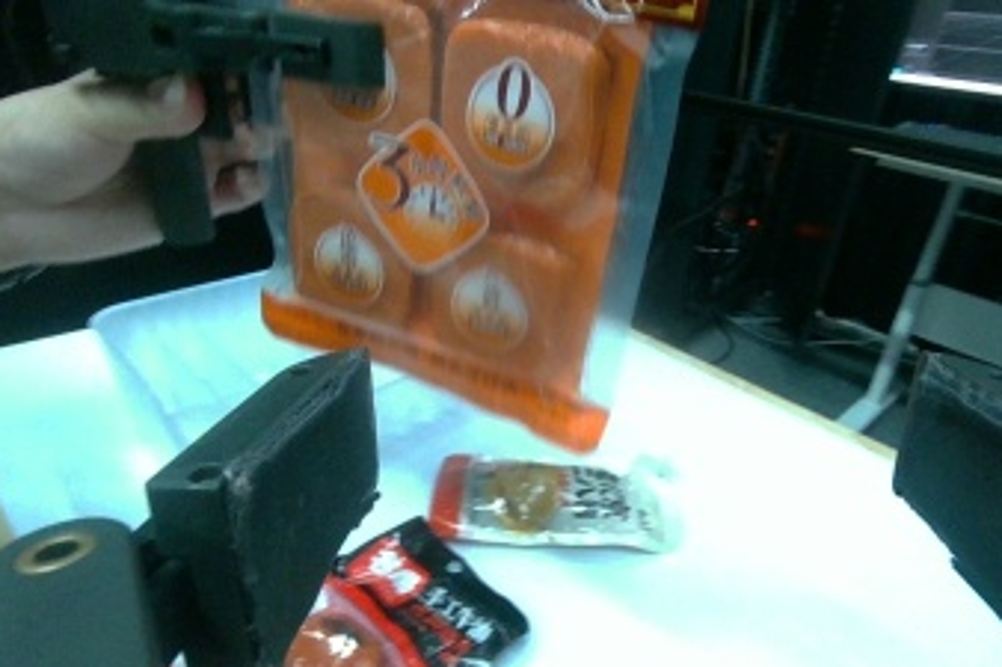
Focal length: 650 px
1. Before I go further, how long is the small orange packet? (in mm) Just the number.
154
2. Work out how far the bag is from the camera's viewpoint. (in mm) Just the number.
254
